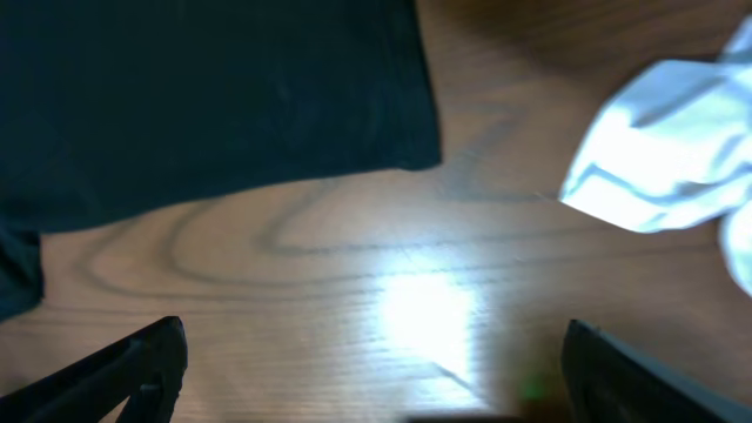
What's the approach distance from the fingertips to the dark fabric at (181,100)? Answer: 207 millimetres.
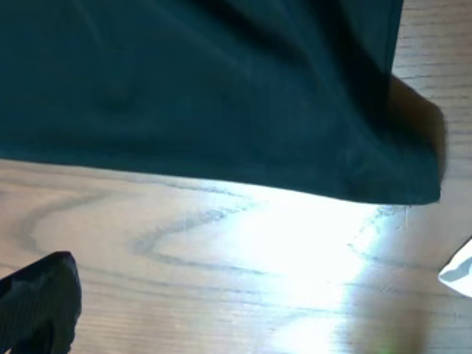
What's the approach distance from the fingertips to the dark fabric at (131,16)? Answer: 170 millimetres.
